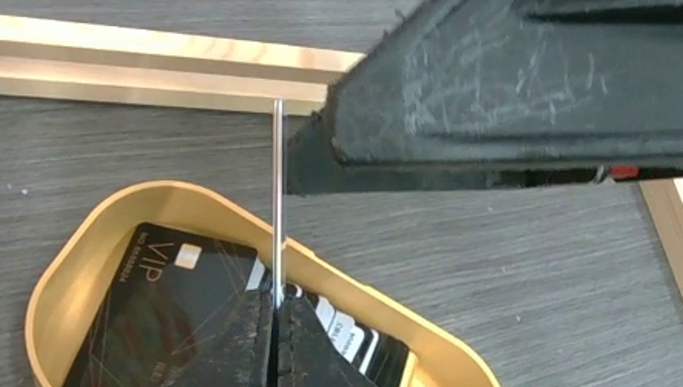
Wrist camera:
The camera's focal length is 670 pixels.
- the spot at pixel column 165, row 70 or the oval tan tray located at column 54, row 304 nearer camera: The oval tan tray located at column 54, row 304
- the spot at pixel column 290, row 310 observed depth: 0.13 meters
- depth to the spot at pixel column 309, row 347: 0.11 meters
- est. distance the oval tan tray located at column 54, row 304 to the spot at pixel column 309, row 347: 0.16 meters
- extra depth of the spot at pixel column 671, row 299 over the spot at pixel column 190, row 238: 0.12 meters
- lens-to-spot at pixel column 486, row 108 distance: 0.10 meters
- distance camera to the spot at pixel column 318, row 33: 0.39 meters
